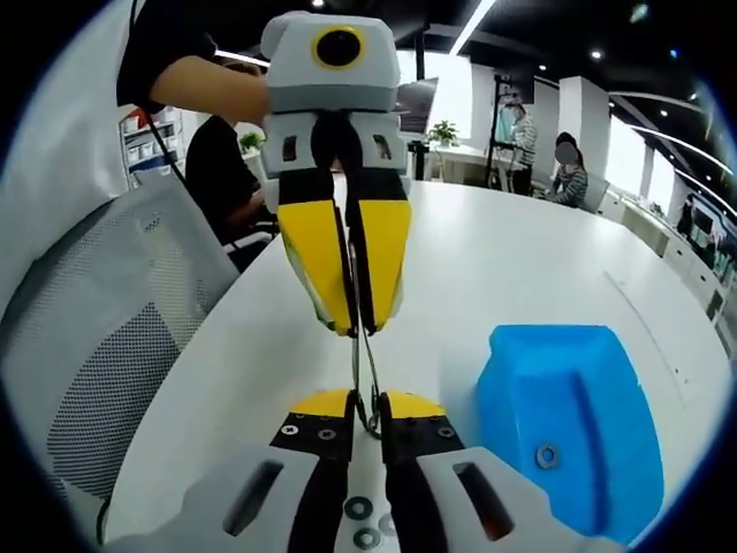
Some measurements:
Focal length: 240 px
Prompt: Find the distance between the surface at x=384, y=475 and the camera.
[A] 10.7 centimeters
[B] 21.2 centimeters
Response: A

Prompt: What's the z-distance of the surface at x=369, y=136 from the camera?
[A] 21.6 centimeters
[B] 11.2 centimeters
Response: B

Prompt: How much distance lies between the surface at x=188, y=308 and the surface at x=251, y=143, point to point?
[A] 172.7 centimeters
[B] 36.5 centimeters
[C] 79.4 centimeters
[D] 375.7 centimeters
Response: D

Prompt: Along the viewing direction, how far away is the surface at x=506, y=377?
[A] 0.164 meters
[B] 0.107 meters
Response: B

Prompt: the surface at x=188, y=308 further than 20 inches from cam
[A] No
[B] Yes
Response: A

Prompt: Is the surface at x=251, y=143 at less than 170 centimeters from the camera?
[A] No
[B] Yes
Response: A

